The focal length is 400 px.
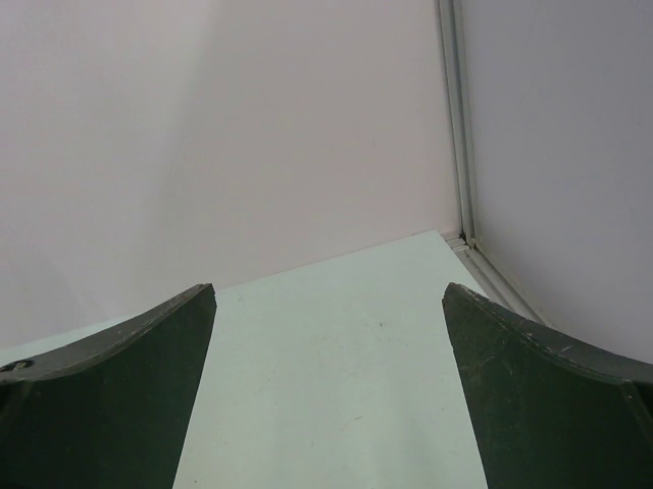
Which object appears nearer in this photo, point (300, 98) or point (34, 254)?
point (300, 98)

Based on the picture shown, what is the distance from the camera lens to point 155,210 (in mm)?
735

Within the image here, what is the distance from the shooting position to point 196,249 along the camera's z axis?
30.86 inches

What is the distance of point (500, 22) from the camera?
513 millimetres

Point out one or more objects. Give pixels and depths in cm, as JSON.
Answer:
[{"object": "corner post", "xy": [459, 122], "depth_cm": 70.4}]

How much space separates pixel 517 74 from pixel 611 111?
0.553 feet

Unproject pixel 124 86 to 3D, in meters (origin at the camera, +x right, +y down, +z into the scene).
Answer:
(-0.328, -0.258, 0.629)

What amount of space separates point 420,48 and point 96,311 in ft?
2.645

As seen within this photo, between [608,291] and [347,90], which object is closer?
[608,291]

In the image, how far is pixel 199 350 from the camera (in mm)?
134

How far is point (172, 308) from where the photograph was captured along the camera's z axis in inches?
4.58

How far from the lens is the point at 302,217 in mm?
777

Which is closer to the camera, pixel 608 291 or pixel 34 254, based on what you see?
pixel 608 291

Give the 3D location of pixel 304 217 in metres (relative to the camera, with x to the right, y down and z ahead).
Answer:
(-0.051, -0.059, 0.777)

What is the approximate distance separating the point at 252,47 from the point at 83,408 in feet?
2.148

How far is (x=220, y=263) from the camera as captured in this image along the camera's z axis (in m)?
0.805

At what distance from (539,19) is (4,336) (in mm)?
1093

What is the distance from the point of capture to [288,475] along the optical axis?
45.0 centimetres
